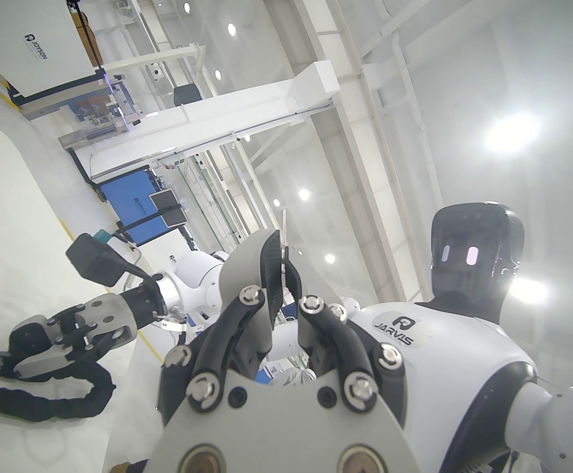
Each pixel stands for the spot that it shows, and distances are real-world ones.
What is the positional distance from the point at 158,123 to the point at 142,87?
1.169m

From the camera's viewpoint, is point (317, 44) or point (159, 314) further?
point (317, 44)

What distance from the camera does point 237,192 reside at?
5.856 meters

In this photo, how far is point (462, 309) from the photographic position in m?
0.416

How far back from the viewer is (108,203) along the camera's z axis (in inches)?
149.09

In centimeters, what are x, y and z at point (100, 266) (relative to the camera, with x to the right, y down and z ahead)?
(-17.8, 2.0, 20.0)

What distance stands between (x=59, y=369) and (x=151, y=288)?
0.136 m

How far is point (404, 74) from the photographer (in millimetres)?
3468

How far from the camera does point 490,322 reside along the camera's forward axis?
0.373 meters

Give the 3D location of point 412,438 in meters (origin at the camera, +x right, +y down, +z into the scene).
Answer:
(0.170, 0.254, 0.260)

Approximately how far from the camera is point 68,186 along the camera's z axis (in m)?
2.814

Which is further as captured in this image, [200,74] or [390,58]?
[200,74]

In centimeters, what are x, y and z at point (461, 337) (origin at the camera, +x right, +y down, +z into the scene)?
(27.5, 14.0, 31.4)

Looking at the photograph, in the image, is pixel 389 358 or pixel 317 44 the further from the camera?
pixel 317 44

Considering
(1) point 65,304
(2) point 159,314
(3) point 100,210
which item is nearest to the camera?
(2) point 159,314

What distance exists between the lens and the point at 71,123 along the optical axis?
3246 millimetres

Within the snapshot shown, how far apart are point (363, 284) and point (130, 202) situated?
18.248ft

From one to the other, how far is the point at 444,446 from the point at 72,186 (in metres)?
4.417

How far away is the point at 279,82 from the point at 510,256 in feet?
16.724

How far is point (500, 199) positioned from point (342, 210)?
277.6 cm

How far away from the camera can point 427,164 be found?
3843 mm

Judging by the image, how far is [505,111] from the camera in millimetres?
2743

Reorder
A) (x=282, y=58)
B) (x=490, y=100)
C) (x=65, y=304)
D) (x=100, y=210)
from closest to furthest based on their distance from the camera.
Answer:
(x=65, y=304) → (x=490, y=100) → (x=100, y=210) → (x=282, y=58)
